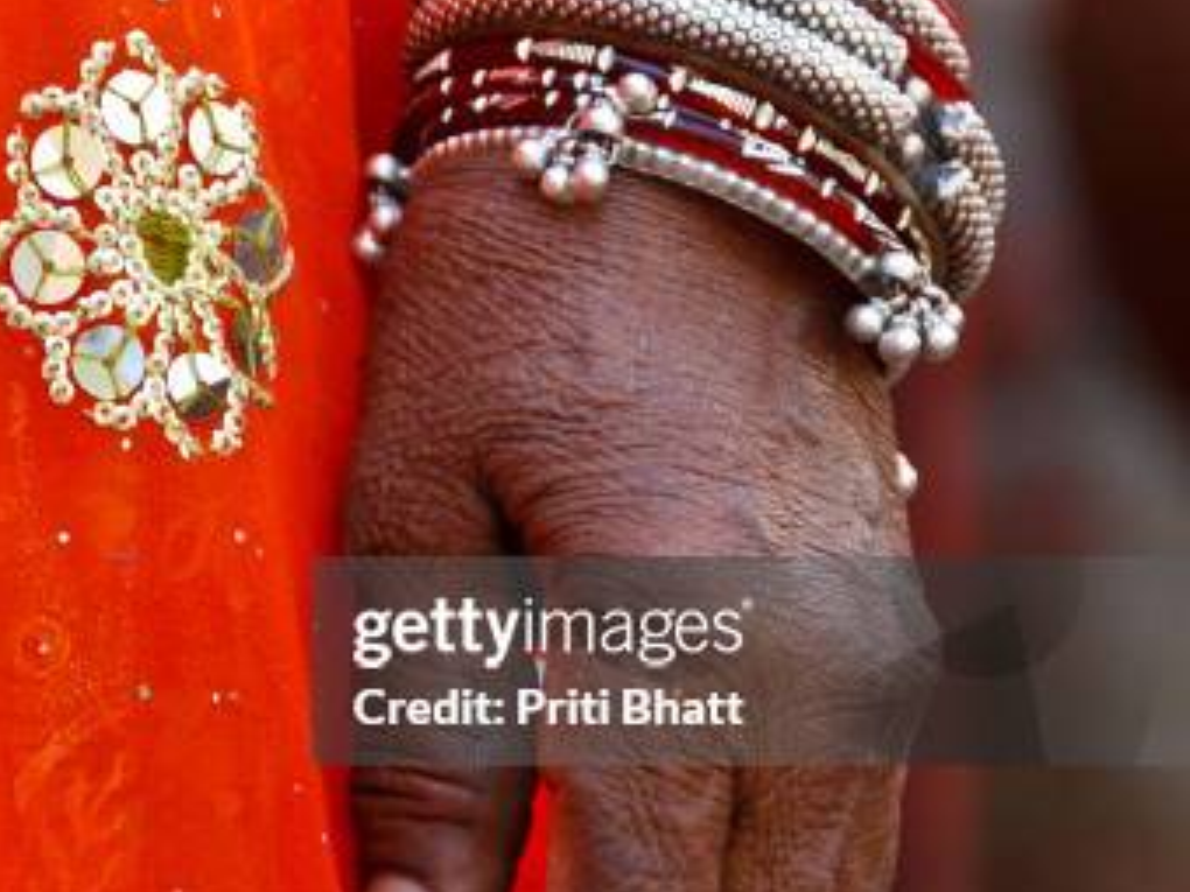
* **pixel 834,131 z distance from camera:** 601 mm
* **the silver bangle at 876,274 z distance from camera:** 600 mm
* **the beaded bangle at 701,64 z distance from camera:** 595 mm
* **pixel 379,1 z distance from camera:** 634 mm
* **pixel 278,561 z distance from camera:** 581 mm
* **pixel 638,425 z distance from camera:** 582 mm
